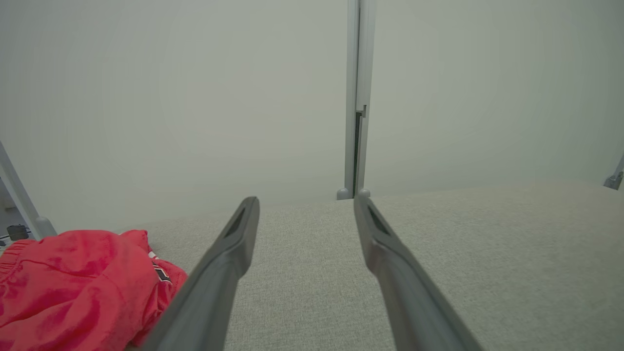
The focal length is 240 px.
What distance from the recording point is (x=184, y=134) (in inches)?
25.97

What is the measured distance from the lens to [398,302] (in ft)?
0.20

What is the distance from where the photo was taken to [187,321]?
0.06 metres

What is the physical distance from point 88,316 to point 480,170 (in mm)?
1007

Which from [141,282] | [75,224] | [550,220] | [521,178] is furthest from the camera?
[521,178]

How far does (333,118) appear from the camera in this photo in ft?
2.30

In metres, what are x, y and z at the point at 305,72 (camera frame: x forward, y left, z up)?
(0.640, 0.018, 0.305)

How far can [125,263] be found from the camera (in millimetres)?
206

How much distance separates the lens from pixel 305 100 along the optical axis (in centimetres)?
66.9

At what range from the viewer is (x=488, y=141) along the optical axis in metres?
0.77

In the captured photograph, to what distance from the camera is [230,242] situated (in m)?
0.08

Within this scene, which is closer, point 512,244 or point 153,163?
point 512,244

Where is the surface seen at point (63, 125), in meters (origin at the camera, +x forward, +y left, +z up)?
(0.600, 0.664, 0.159)

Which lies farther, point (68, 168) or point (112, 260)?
point (68, 168)

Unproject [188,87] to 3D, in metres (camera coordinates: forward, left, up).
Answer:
(0.612, 0.322, 0.256)

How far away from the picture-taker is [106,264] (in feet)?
0.71

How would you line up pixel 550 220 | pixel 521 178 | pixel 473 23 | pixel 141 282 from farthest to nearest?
1. pixel 521 178
2. pixel 473 23
3. pixel 550 220
4. pixel 141 282

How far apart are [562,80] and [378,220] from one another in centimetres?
105.6

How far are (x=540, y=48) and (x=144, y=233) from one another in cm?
108.6

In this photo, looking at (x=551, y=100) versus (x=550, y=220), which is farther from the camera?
(x=551, y=100)

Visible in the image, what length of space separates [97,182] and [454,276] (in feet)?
2.96

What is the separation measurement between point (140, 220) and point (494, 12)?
3.948ft

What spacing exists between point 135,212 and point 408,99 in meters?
0.90
